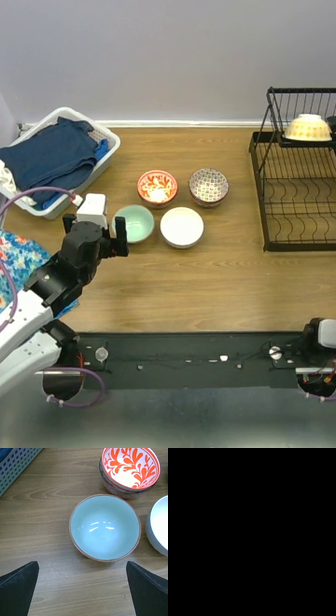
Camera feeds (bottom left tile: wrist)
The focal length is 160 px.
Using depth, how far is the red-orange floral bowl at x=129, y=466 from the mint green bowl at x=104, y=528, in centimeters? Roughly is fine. The segment joining the red-orange floral bowl at x=129, y=466 and the mint green bowl at x=104, y=528 has a length of 15 cm.
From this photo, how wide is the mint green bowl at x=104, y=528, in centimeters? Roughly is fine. The breadth of the mint green bowl at x=104, y=528 is about 12 cm.
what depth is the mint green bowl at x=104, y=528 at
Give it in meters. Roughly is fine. From where the picture was taken, the mint green bowl at x=104, y=528 is about 0.30 m away.
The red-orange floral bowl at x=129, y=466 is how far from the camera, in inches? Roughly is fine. From the viewpoint of this photo, the red-orange floral bowl at x=129, y=466 is 13 in away.
